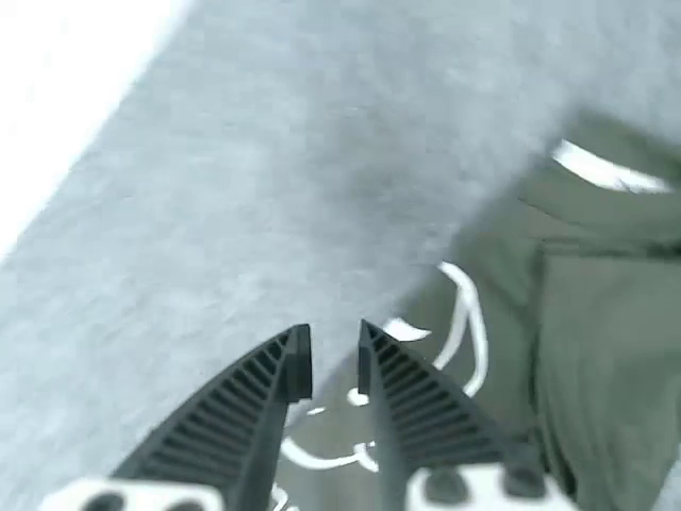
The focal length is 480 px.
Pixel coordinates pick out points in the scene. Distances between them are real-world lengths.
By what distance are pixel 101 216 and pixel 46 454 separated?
6.11 inches

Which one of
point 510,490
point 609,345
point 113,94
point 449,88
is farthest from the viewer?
point 113,94

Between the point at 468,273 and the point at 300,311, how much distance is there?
96mm

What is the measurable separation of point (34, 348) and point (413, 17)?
316 mm

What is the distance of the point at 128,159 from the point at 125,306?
0.315 feet

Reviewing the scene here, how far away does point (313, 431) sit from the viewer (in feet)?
0.867

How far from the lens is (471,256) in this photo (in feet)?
0.835

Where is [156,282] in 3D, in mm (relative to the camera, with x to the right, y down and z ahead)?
(-114, 16, 301)

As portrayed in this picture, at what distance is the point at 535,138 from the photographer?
0.251 m

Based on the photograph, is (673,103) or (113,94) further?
(113,94)

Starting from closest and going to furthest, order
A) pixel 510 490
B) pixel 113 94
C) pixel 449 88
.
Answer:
pixel 510 490 < pixel 449 88 < pixel 113 94

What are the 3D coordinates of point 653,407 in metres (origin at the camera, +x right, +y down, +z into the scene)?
(0.148, 0.071, 0.226)

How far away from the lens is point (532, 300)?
0.804 feet

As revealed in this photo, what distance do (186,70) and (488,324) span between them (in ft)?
0.799

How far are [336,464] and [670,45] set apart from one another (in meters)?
0.274

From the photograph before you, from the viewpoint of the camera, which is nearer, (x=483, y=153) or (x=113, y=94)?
(x=483, y=153)

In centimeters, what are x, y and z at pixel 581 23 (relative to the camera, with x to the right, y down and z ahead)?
(12.6, -12.1, 25.0)

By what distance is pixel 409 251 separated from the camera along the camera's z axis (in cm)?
26.3

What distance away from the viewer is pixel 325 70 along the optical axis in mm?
287

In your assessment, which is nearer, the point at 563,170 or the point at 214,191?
the point at 563,170

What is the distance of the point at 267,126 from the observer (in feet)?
0.963

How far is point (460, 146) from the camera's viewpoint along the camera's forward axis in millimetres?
261

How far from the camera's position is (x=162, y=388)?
0.290m
